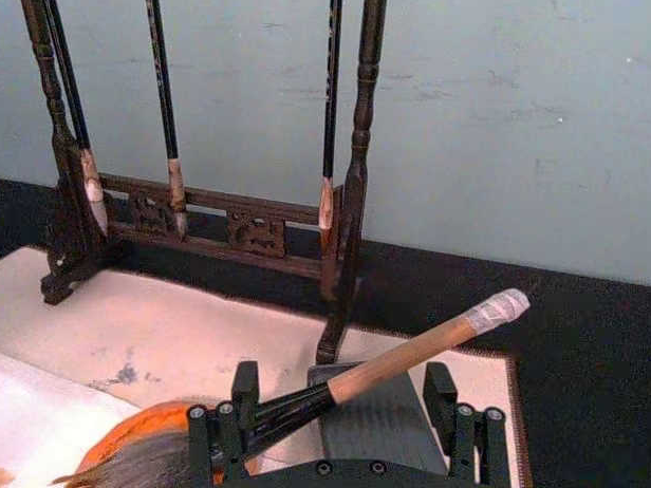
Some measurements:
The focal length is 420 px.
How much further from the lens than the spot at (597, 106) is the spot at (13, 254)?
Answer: The spot at (13, 254) sits 66 millimeters further back.
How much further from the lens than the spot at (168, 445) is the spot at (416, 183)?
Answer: The spot at (416, 183) sits 220 millimeters further back.
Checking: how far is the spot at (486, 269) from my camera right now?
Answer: It's about 437 millimeters away.
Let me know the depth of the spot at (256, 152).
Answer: It's roughly 479 millimeters from the lens.
